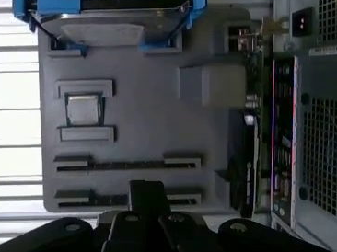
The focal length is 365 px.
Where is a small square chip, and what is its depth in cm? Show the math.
Pixel: (84, 109)
Edge pixels: (66, 109), (101, 109)
Size in the image = 101 - 66 = 35 px
Actual size ≈ 3.5 cm
Distance = focal length × actual size / size in the image = 365 × 3.5 / 35 = 36.5 cm
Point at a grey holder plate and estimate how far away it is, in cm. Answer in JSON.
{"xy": [129, 108], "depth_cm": 37.0}
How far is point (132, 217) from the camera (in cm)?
11.8
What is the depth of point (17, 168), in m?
0.380
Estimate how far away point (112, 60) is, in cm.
36.7
